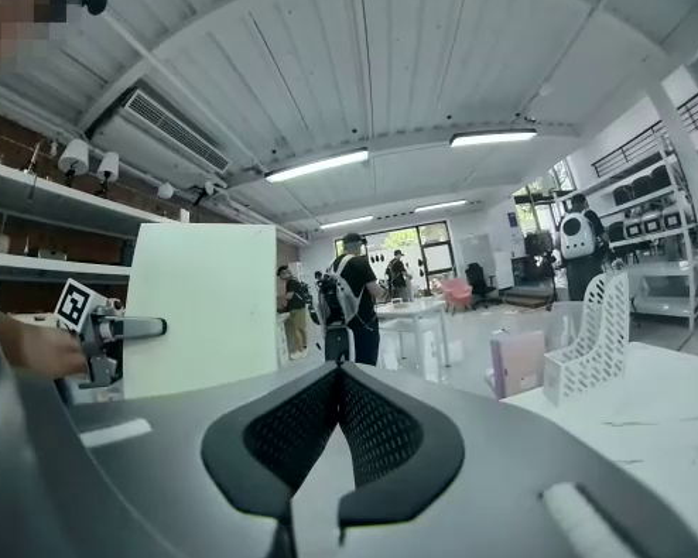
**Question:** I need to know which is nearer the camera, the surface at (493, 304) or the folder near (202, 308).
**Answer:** Between the surface at (493, 304) and the folder near (202, 308), the lens is nearest to the folder near (202, 308).

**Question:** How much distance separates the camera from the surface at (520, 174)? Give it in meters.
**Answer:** The distance between the lens and the surface at (520, 174) is 3.66 m.

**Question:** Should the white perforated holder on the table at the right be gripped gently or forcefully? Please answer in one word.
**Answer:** Gently

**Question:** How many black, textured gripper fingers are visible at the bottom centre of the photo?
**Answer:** Two fingers

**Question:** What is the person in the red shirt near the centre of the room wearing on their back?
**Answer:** The person near the centre is wearing a black shirt, not a red one, and has a light-coloured backpack on their back.

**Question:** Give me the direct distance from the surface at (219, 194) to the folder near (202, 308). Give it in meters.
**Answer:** The surface at (219, 194) and the folder near (202, 308) sit about 2.82 m from each other.

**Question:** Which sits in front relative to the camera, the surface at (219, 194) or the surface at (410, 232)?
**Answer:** Of the surface at (219, 194) and the surface at (410, 232), the shallower in depth is the surface at (219, 194).

